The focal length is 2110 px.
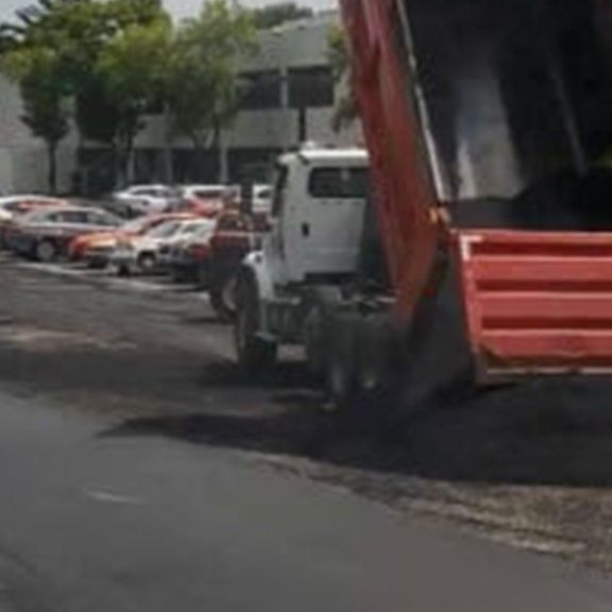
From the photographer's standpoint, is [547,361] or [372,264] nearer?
[547,361]

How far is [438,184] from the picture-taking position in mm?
15676

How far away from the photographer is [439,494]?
1274 centimetres

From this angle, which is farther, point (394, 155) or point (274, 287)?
point (274, 287)

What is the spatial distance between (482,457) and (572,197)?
3.02 meters

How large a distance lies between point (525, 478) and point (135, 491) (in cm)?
256

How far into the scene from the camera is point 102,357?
23.2m

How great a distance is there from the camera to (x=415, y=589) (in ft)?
30.6

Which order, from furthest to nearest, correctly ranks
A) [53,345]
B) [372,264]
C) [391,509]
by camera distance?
[53,345] → [372,264] → [391,509]

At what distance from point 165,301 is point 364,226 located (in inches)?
665

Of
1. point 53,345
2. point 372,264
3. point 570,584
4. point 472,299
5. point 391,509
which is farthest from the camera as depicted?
point 53,345

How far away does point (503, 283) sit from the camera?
1470 cm

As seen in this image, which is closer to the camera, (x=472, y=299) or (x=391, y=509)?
(x=391, y=509)

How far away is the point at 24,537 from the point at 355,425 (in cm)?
560

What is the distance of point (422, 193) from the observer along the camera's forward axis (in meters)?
15.5

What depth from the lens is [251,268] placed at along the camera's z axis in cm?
2244

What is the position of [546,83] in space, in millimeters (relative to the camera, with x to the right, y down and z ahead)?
(1950, -1803, 16981)

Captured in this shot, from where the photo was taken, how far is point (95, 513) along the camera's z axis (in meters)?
11.8

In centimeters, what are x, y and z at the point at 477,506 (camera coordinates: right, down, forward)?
(100, 116, 1224)

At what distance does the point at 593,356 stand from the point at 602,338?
0.15m

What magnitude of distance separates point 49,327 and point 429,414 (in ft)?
45.2

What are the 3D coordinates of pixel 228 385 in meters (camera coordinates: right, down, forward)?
(-0.74, 0.76, 20.38)

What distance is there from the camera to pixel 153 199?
68199 millimetres
